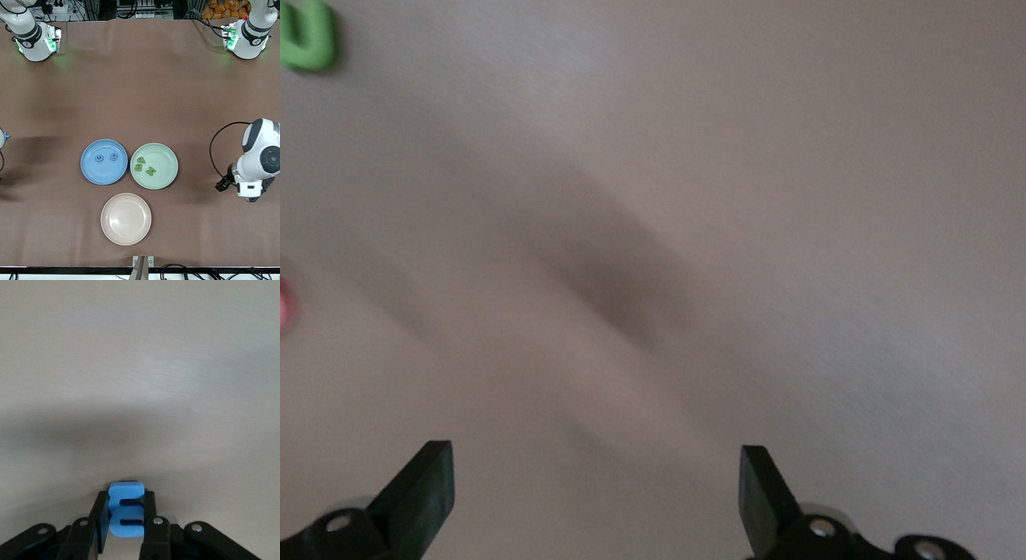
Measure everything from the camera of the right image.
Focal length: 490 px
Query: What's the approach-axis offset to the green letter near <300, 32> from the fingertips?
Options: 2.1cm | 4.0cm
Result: 4.0cm
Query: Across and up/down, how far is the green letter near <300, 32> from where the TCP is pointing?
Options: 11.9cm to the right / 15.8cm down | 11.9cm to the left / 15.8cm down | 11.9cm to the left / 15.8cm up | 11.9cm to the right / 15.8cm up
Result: 11.9cm to the left / 15.8cm up
